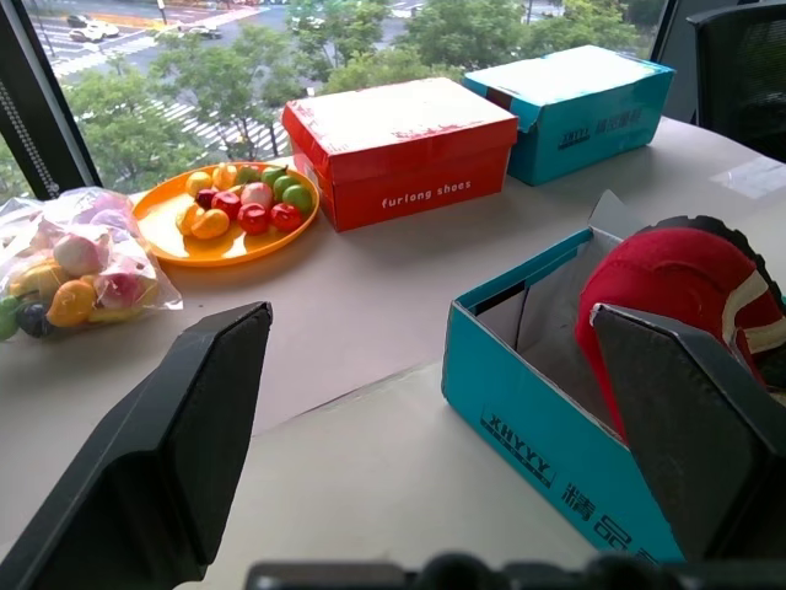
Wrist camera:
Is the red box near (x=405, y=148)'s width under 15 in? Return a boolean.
True

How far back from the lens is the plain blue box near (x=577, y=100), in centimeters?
Around 52 cm

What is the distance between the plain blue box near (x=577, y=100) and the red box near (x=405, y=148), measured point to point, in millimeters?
Around 210 mm

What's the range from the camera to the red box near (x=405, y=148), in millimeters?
Around 464 mm

